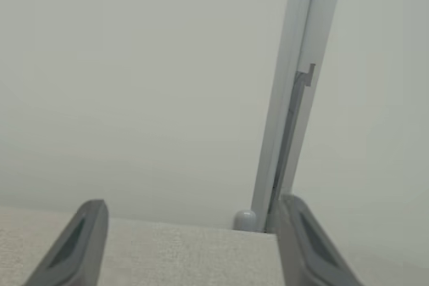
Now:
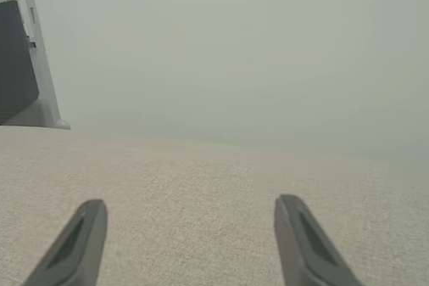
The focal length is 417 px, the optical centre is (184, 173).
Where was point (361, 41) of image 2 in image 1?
[93, 79]
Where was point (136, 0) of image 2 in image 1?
out of view
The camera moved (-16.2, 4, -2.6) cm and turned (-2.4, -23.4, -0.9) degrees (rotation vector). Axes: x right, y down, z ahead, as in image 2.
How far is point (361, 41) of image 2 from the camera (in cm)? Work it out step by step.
Same point in image 1: (93, 79)
Lens distortion: small
With the camera's turn undone = (93, 79) rotated by (2.4, 23.4, 0.9) degrees = (267, 61)
Disparity in x = 267 - 361 = -94 px
Pixels from centre = 267 - 184 = 83 px
Depth = (focal length × move right - pixels from centre × move ahead) / disparity = (417 × (-16.2) - 83 × (-2.6)) / (-94) = (-6755.4 - (-215.8)) / (-94) = -6539.6 / (-94) = 69.6 cm
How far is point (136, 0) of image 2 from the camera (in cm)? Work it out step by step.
Same point in image 1: out of view, so can't triangulate
Depth ≈ 81.8 cm
